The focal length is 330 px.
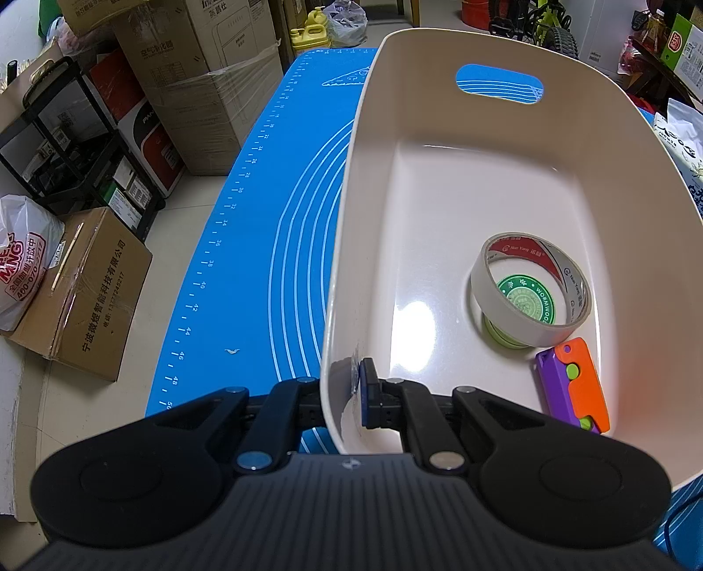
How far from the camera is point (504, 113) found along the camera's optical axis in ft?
0.808

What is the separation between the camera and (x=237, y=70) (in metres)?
0.675

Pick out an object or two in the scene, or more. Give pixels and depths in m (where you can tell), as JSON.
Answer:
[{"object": "green round tin", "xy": [525, 299], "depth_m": 0.194}, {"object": "black rack", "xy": [66, 145]}, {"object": "blue mat", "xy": [263, 245], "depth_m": 0.256}, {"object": "beige plastic bin", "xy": [346, 245]}]

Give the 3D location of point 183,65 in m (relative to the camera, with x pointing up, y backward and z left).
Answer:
(0.533, -0.574, 0.404)

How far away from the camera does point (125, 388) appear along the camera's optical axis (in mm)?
661

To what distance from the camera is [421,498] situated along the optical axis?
0.160ft

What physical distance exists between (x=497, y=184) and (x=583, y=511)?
0.278m

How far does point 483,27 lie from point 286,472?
7.210ft

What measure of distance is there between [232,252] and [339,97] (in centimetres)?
23.0

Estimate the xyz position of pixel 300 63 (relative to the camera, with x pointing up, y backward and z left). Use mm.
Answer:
(331, -396, 77)

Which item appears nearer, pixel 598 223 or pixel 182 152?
pixel 598 223

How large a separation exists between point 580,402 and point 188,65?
907 mm

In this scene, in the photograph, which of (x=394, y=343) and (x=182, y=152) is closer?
(x=394, y=343)

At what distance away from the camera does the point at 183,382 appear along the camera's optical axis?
210mm

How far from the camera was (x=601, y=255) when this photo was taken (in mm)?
216

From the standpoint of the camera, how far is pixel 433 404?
0.084m

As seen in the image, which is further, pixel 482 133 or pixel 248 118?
pixel 248 118

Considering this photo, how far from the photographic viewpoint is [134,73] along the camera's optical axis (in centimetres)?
58.0
